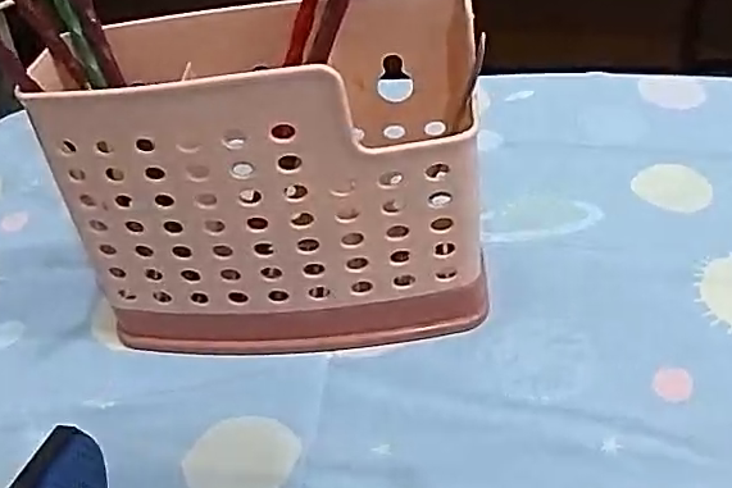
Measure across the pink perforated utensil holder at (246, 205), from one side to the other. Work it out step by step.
Physical size: about 16.0 cm
Edge pixels: (241, 6), (280, 351)
Apparent size = sqrt((280 - 241)^2 + (351 - 6)^2) = 347 px
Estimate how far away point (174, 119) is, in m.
0.29
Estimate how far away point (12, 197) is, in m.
0.48
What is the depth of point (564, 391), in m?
0.34
